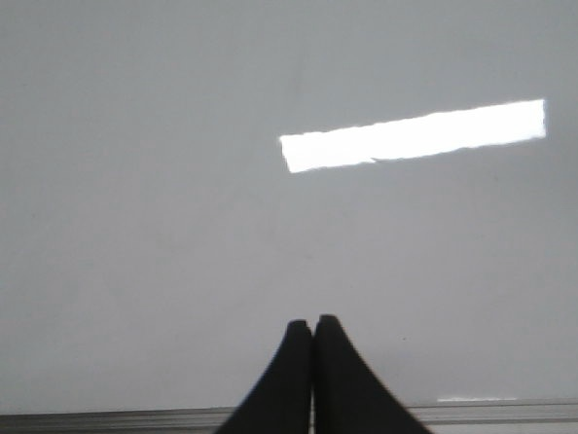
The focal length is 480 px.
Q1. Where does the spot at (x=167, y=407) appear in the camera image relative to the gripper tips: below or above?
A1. below

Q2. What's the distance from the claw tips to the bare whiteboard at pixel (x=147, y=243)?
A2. 23.1 centimeters

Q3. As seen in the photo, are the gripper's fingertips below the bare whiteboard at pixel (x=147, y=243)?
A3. yes

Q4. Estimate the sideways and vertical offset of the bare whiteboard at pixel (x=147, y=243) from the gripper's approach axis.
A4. left: 10.9 centimeters, down: 5.3 centimeters

